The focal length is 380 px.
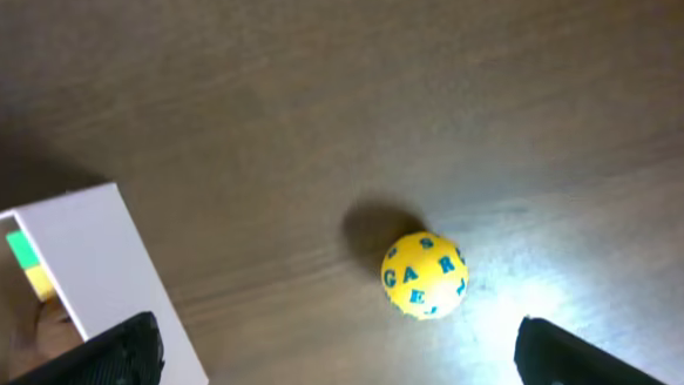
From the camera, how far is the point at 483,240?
33.1 cm

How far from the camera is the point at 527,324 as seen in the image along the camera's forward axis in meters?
0.092

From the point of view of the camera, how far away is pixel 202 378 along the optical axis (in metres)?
0.318

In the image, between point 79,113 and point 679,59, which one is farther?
point 679,59

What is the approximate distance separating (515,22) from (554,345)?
0.297 m

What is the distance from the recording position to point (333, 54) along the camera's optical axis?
0.295 meters

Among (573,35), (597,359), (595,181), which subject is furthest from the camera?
(595,181)

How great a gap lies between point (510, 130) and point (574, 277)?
151 mm

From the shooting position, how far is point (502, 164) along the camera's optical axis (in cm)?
32.2

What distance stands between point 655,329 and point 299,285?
0.347 m

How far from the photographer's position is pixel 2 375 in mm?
307

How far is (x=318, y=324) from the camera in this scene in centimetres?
32.8

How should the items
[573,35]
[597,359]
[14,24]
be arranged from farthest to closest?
1. [573,35]
2. [14,24]
3. [597,359]

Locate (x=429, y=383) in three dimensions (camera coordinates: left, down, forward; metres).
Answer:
(-0.081, 0.176, 0.348)

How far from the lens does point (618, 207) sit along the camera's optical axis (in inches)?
13.36

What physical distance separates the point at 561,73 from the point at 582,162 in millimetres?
79

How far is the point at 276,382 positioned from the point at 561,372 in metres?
0.304

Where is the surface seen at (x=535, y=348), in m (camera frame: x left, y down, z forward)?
(-0.045, 0.036, 0.087)

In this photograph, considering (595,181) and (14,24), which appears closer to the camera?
(14,24)

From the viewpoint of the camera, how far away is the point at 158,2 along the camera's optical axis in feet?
0.910

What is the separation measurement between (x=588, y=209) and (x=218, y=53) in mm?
339

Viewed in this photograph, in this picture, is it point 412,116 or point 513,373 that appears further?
point 513,373

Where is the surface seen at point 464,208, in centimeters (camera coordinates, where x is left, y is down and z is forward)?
(-10.4, 1.4, 32.5)
